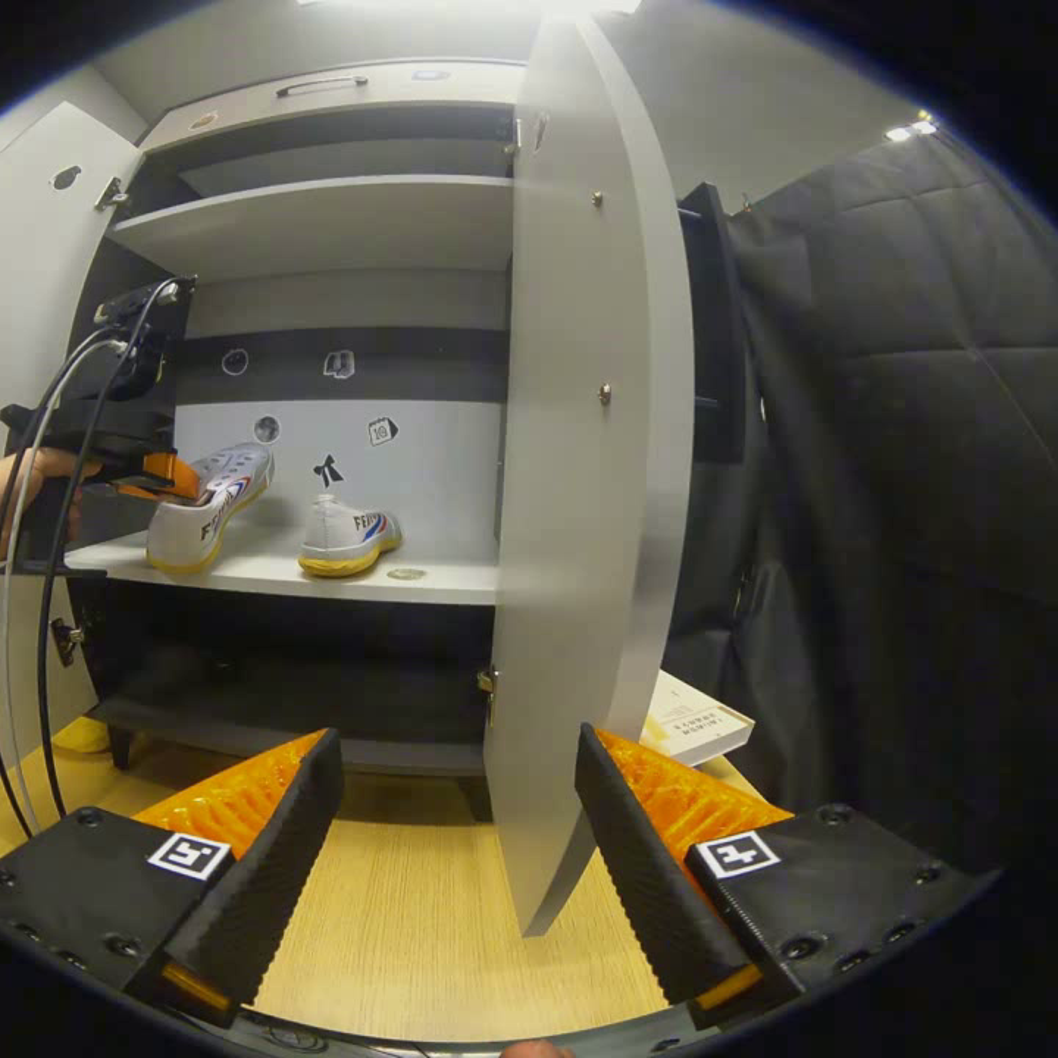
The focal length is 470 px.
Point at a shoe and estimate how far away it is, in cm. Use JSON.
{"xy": [350, 534], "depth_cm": 40.0}
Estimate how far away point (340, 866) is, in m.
0.346
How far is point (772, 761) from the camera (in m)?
0.749
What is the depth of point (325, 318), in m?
0.583
